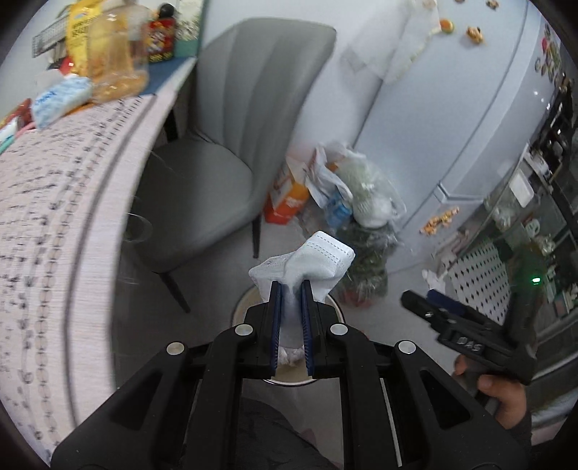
Check which of the spot at (162, 250) and the spot at (237, 240) is farther from the camera. Answer in a sentence.
My answer is the spot at (237, 240).
Estimate the camera's range to the spot at (109, 222). Tell me briefly.
About 13.0 cm.
I'd like to know the distance between the spot at (237, 240) and the spot at (162, 250). Tell me briefly.
About 56.7 cm.
Of the spot at (344, 224) and the spot at (163, 251), which is a longer way from the camera? Answer in a sentence.
The spot at (344, 224) is further.
the depth at the spot at (222, 178)? Answer in a sentence.
It's roughly 60.2 cm from the lens.
The spot at (222, 178) from the spot at (344, 224), distance? Answer in a sentence.
I'd say 49.0 cm.
Find the real distance, not the image one, between the spot at (424, 304) and the spot at (109, 222). Tell me briefly.
Around 27.7 cm, point to point.
Camera distance of the spot at (424, 304)? Tell me briefly.
Estimated at 17.0 cm.
